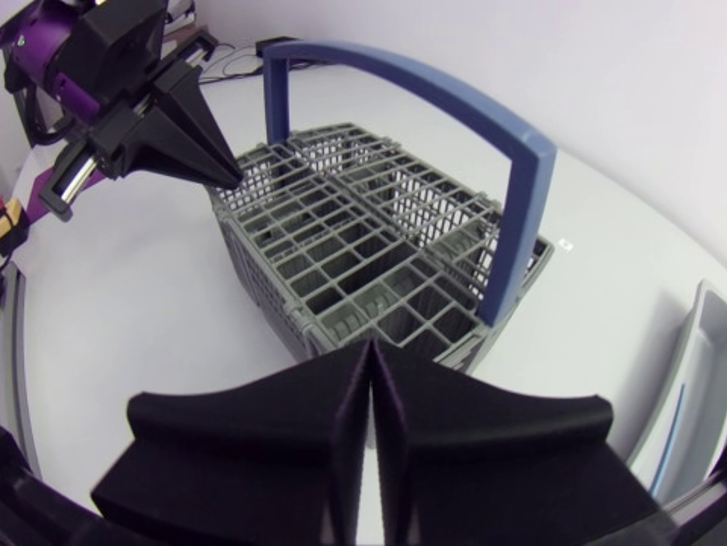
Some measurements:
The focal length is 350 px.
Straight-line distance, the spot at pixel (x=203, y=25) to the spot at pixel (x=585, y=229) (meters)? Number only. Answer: 2.414
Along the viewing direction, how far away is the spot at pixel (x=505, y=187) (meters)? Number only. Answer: 0.446
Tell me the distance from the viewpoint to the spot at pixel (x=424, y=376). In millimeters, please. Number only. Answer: 67
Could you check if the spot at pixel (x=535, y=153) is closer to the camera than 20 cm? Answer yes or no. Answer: yes
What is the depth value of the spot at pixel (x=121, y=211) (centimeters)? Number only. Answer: 40.6
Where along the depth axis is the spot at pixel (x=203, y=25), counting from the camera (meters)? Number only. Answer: 1.643
